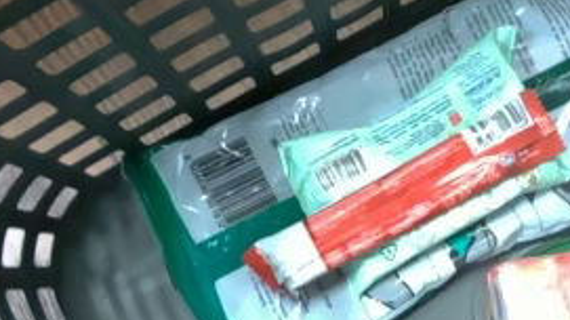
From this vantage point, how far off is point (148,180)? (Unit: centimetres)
roughly 34.6 cm

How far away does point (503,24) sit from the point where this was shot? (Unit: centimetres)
roughly 34.0 cm

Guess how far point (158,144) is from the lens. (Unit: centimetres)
roughly 34.8 cm

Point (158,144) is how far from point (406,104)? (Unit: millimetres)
roughly 124 mm

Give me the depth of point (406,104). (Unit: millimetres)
roughly 337 mm

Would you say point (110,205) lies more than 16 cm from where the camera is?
yep

